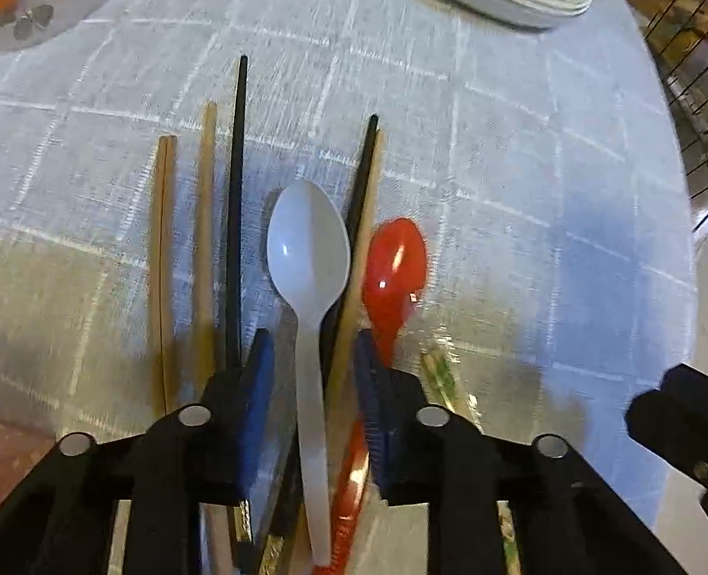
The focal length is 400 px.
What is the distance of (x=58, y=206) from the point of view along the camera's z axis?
0.146 metres

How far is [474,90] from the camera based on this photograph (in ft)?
0.656

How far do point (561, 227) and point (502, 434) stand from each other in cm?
11.1

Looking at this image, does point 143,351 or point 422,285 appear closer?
point 143,351

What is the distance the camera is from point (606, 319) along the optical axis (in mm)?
189

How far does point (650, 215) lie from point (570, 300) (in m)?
0.107

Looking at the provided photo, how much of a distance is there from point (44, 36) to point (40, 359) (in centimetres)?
20.7

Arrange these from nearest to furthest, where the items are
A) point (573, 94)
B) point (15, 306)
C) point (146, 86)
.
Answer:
point (15, 306) → point (146, 86) → point (573, 94)

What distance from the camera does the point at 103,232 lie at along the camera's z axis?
149mm

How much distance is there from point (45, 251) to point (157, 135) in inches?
3.08

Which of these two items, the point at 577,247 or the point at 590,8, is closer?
the point at 577,247

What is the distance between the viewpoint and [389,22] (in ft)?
0.655

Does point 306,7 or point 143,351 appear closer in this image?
point 143,351

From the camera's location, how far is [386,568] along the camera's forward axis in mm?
145

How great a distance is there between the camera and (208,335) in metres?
0.151

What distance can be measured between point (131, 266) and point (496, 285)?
16.4 cm

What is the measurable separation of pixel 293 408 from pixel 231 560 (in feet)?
0.250

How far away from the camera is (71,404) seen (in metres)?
0.133

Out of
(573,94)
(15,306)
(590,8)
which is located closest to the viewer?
(15,306)

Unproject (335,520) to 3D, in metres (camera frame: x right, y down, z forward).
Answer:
(-0.005, 0.096, 0.143)

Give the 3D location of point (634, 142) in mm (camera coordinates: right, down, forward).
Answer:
(209, -97, 222)

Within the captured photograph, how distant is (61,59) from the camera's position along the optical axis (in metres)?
0.158

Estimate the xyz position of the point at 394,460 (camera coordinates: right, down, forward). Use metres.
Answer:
(0.009, 0.035, 0.075)
